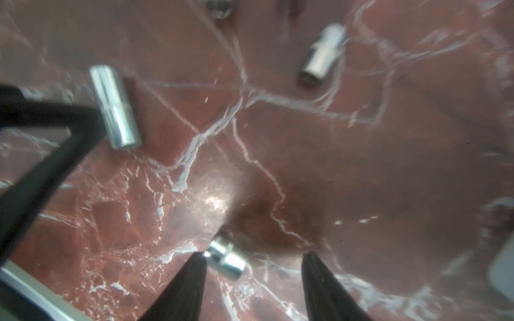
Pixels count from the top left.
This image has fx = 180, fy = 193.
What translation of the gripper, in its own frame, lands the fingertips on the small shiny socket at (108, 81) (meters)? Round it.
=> left: 0.09 m, then up: 0.08 m, then forward: 0.06 m
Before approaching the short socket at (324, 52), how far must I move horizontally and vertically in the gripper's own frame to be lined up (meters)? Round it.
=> right: 0.04 m, then up: 0.09 m
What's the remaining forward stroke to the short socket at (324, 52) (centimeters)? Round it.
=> 5 cm
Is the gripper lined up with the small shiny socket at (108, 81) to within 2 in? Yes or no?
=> no
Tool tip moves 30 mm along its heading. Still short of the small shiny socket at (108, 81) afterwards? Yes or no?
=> yes
